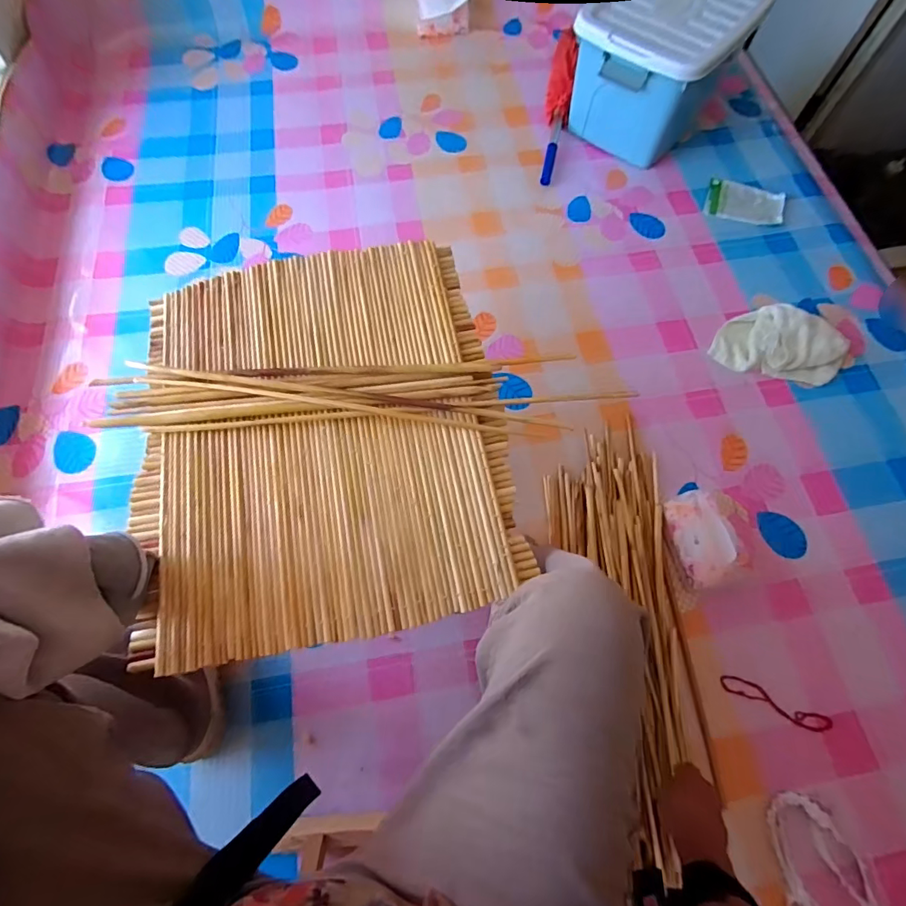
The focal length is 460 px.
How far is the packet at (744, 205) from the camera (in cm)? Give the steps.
Endpoints: (706, 195), (784, 213)
True size: about 18.3 cm
Size in the image = sqrt((784 - 706)^2 + (213 - 195)^2) = 80 px
Distance from the camera = focal length * true size / size in the image = 460 * 18.3 / 80 = 105.2 cm
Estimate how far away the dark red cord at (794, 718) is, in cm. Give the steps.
Endpoints: (720, 679), (830, 730)
True size: about 18.7 cm
Size in the image = sqrt((830 - 720)^2 + (730 - 679)^2) = 121 px
Distance from the camera = focal length * true size / size in the image = 460 * 18.7 / 121 = 71.1 cm
